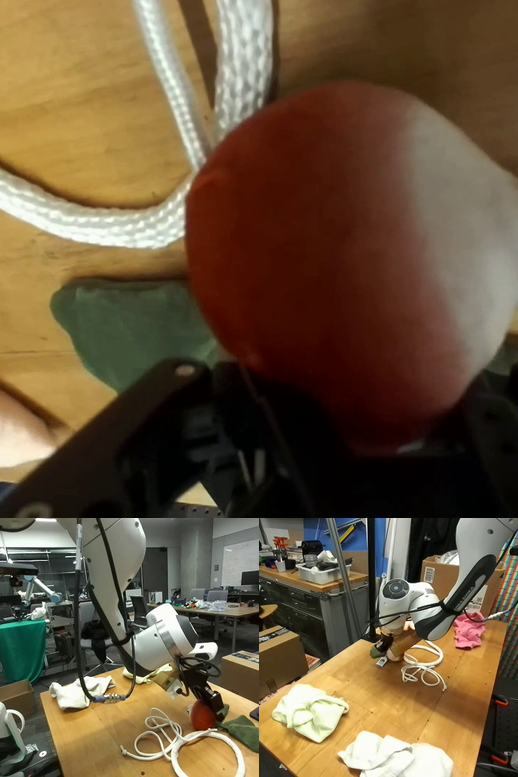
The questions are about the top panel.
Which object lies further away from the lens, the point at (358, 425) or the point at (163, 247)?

The point at (163, 247)

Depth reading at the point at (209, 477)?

Around 29.3 cm

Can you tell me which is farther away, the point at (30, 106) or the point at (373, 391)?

The point at (30, 106)

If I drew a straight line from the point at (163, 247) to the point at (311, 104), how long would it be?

Around 9.2 cm

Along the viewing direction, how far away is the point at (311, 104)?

Around 10.6 cm

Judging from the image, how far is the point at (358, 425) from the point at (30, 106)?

Around 14.0 cm

